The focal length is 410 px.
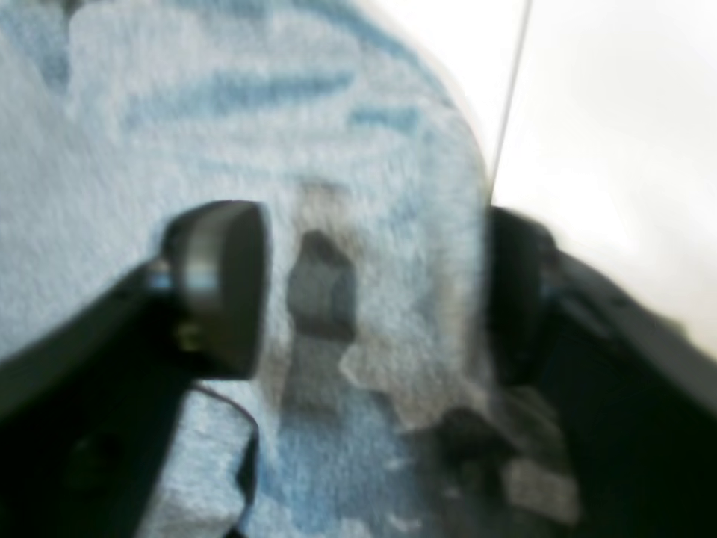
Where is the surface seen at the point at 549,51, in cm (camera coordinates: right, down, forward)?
(4.3, -4.9, 9.1)

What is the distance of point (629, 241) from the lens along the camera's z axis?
83 mm

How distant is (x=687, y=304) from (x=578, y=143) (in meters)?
0.040

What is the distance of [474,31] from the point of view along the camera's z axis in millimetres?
100

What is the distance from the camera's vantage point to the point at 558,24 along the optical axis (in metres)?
0.090

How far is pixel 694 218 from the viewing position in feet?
0.257

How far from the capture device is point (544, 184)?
0.300 ft

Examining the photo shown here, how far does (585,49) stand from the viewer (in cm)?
8.7

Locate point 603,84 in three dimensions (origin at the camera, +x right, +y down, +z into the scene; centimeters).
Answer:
(5.3, -3.9, 8.6)

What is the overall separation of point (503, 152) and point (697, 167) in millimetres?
38

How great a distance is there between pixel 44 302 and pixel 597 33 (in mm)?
215

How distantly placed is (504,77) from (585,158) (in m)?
0.028

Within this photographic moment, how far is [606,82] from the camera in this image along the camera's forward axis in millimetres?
86

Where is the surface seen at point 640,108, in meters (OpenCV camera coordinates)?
(0.058, -0.033, 0.083)

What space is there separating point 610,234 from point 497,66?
0.047m

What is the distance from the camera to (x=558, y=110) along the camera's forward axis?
0.090 metres

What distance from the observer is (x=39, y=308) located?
178 mm
